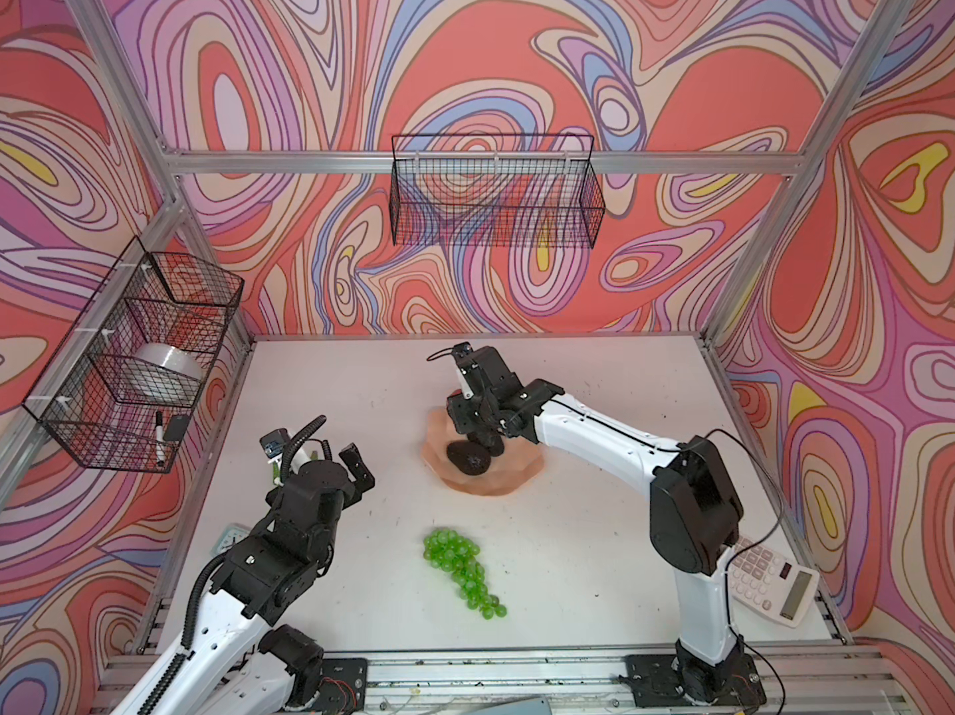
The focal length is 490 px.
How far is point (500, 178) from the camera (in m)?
0.977
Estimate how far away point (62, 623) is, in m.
0.690
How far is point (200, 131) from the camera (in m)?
0.886
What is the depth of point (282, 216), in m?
1.026
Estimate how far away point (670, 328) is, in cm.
128.7
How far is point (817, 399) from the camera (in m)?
0.905
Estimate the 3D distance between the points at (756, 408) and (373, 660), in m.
0.962
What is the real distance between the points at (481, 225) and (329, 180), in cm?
32.4
